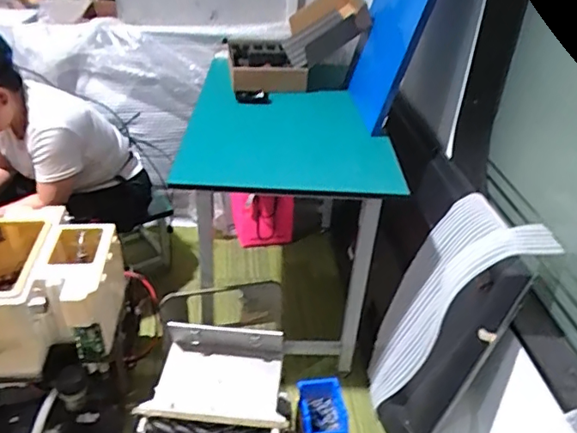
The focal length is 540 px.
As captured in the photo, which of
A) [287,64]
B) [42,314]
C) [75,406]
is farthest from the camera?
[287,64]

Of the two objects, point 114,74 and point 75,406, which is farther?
point 114,74

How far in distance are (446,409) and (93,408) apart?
935mm

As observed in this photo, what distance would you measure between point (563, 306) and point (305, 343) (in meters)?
0.728

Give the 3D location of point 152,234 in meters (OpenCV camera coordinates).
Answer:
(-0.591, 0.080, 2.344)

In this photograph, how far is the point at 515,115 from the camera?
4.826ft

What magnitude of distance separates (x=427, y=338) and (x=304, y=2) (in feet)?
4.273

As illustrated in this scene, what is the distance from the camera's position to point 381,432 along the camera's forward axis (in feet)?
5.115

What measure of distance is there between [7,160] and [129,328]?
645 mm

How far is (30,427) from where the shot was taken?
1251 mm

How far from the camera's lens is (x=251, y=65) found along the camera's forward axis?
6.388ft

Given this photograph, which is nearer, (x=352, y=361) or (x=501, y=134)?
(x=501, y=134)

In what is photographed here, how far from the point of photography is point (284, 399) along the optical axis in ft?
4.604

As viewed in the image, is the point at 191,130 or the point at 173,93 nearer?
the point at 191,130

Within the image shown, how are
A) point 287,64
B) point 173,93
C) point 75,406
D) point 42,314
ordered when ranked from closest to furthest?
point 42,314 → point 75,406 → point 287,64 → point 173,93

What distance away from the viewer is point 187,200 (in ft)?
7.406

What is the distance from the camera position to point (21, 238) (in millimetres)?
1381

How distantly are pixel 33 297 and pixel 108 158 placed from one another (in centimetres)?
62.0

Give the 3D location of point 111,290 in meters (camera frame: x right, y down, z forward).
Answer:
(-0.406, 0.170, 1.237)

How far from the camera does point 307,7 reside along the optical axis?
6.532 ft

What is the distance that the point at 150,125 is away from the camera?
6.931 ft

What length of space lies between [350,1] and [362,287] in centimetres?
107.5

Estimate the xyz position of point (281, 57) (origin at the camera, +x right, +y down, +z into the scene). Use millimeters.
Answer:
(-27, -591, 2005)
